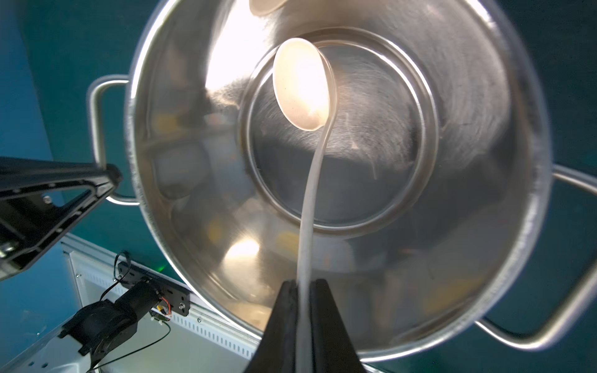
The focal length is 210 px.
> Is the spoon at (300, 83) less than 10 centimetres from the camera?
nope
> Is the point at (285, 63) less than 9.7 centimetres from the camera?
nope
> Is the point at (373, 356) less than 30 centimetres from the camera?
yep
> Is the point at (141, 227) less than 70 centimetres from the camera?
yep
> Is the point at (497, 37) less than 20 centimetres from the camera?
yep
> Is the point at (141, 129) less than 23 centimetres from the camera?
yep
